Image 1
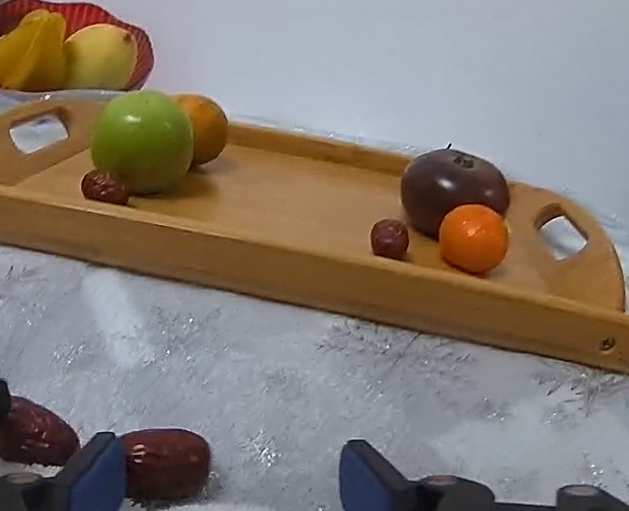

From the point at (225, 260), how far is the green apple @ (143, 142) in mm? 99 mm
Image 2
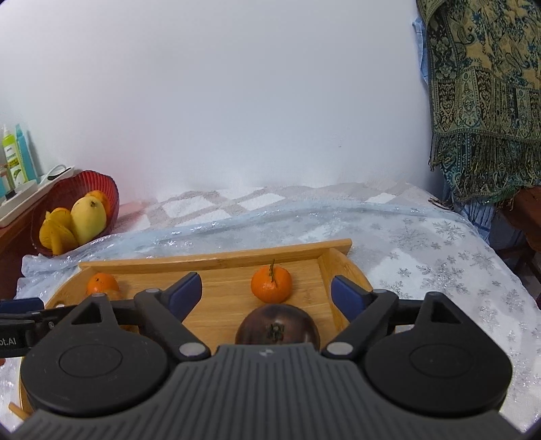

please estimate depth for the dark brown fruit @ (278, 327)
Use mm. 170 mm
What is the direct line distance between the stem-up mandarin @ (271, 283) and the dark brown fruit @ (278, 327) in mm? 67 mm
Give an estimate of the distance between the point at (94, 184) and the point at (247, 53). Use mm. 433 mm
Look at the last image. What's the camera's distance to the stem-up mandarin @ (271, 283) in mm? 235 mm
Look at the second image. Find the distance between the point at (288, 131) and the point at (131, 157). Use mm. 393 mm
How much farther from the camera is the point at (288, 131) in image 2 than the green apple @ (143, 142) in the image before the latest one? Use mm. 201 mm
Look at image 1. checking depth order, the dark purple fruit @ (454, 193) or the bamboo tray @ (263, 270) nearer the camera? the bamboo tray
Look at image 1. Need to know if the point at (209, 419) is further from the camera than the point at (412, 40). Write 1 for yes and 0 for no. 0
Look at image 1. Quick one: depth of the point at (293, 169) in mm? 460 mm
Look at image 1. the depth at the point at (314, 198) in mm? 401 mm
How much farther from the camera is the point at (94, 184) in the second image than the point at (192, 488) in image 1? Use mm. 303 mm
